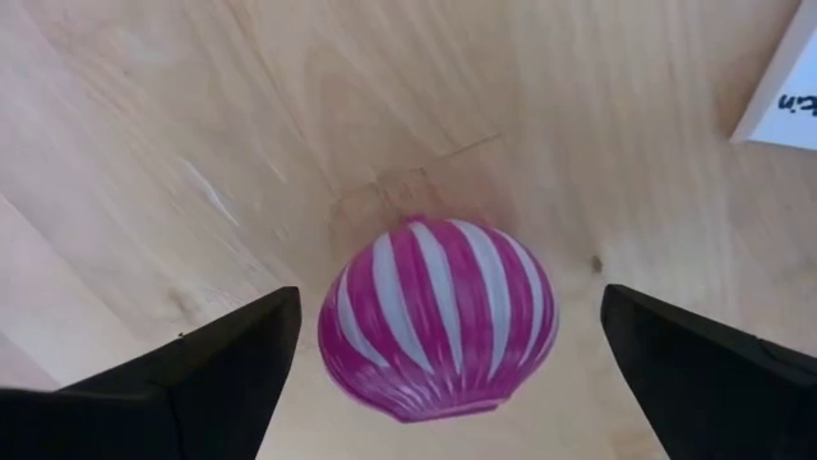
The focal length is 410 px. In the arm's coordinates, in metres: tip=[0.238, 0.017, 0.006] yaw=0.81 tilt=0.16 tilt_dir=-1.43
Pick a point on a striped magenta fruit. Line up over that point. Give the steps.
Striped magenta fruit: pixel (437, 318)
Where the gripper would land: (450, 301)
Gap right in the picture ≈ -0.002 m
Gap up in the picture ≈ 0.014 m, after correcting for the viewing angle (in raw pixels, the point is below the landing spot)
Picture right, in the arm's axes = (cos(yaw), sin(yaw)) = (cos(0.81), sin(0.81)) = (0.689, 0.724)
Picture up, in the arm's axes = (-sin(yaw), cos(yaw)) = (-0.724, 0.689)
Move = gap right × picture right + gap up × picture up = -0.002 × (0.689, 0.724) + 0.014 × (-0.724, 0.689) = (-0.012, 0.008) m
Goal = tip + move = (0.238, 0.017) + (-0.012, 0.008) = (0.226, 0.025) m
Length of the move = √((-0.012)² + 0.008²) = 0.014 m
Lined up before the move (within 0.02 m)? 0.014 < 0.02, so yes
